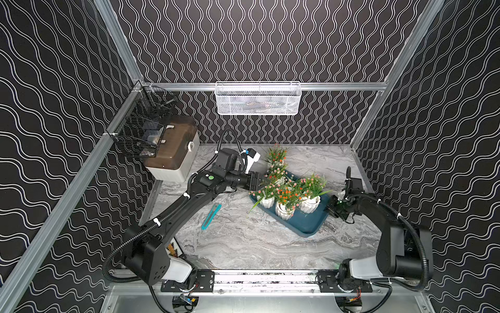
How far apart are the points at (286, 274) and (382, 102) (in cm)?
95.0
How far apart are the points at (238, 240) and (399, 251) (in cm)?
59.3
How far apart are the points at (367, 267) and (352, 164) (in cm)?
69.6
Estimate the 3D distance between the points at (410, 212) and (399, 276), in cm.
50.1
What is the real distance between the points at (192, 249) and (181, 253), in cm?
4.4
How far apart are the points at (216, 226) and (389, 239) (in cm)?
66.8
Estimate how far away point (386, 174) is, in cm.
96.1
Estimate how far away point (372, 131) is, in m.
1.09
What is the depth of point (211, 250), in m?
0.84
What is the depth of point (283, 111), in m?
0.92
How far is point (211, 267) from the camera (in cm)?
79.6
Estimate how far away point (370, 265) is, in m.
0.55
